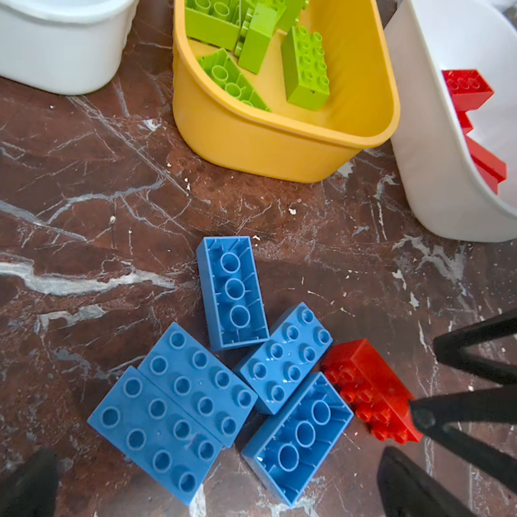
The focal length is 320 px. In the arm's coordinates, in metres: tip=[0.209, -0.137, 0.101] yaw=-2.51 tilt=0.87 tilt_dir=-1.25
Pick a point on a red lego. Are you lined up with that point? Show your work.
Red lego: pixel (373, 392)
Where the gripper would land if lowered vertically: (163, 446)
Error right in the image ~ 0.128 m
Error up in the image ~ 0.024 m
Image right, in the arm's axes = (cos(yaw), sin(yaw)) = (cos(-2.51), sin(-2.51)) = (-0.807, -0.590)
Image up, in the arm's axes = (-sin(yaw), cos(yaw)) = (0.590, -0.807)
Move = error right * image right + error up * image up = 0.128 * (-0.807, -0.590) + 0.024 * (0.590, -0.807) = (-0.089, -0.095) m
Target = tip + move = (0.209, -0.137) + (-0.089, -0.095) = (0.120, -0.232) m
Length of the move = sqrt((-0.089)**2 + (-0.095)**2) = 0.130 m
Lined up (within 0.02 m)? 0.130 >= 0.02, so no
